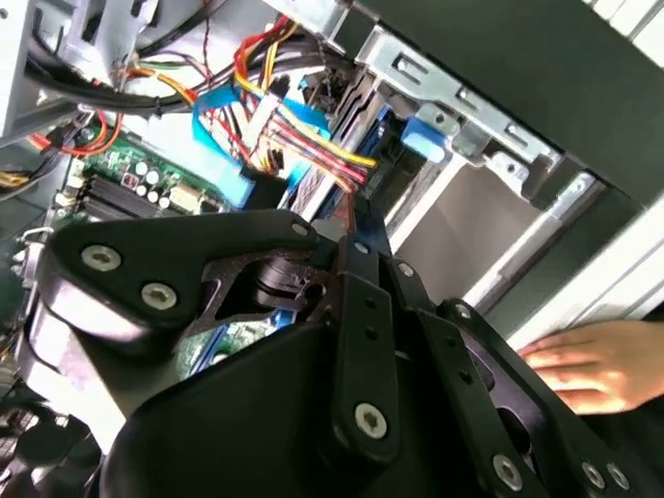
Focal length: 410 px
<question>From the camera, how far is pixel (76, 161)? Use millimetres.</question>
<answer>304 millimetres</answer>
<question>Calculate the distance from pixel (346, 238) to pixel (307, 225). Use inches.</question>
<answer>0.6 inches</answer>
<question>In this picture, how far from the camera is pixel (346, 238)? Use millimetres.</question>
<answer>127 millimetres</answer>
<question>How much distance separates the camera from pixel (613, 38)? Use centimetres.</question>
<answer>12.6 centimetres</answer>
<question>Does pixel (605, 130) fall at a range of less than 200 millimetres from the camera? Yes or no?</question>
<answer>yes</answer>
